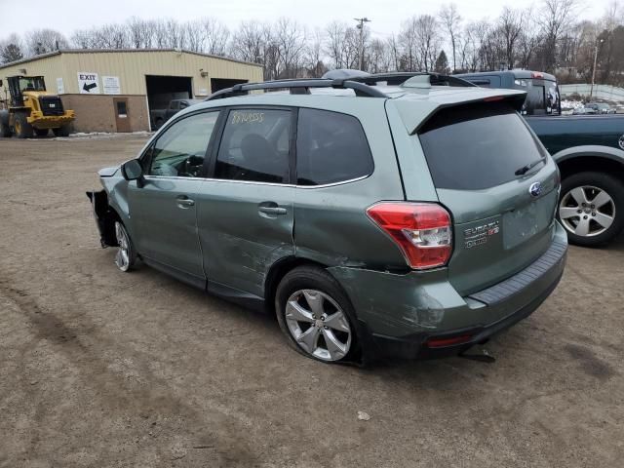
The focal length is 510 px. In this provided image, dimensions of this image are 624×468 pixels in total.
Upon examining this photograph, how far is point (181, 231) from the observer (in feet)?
13.1

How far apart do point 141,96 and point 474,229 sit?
109 ft

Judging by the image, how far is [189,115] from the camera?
13.3ft

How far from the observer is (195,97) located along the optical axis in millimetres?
34688

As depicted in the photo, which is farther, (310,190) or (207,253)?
(207,253)

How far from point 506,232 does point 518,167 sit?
0.50 meters

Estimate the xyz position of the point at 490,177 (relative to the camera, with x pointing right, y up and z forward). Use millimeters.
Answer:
(1019, 319, 2883)

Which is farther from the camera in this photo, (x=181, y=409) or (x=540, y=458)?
(x=181, y=409)

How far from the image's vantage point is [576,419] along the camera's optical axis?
8.99 ft

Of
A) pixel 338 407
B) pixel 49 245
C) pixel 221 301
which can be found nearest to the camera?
pixel 338 407

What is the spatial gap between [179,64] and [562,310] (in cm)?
3366

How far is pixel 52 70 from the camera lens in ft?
102

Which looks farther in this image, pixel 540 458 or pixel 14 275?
pixel 14 275

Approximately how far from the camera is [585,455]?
2.47 metres

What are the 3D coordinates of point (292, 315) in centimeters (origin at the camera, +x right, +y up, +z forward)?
(-13, -54, 335)

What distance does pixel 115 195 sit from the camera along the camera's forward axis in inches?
193

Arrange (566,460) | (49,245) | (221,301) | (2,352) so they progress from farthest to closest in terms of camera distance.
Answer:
(49,245) → (221,301) → (2,352) → (566,460)

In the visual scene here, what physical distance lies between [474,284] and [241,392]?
1519mm

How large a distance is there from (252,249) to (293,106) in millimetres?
976

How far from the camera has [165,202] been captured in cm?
410

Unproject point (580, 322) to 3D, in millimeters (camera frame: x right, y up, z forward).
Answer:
(2063, -678, 3889)

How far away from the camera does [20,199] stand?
31.0 ft

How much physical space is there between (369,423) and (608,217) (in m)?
4.13
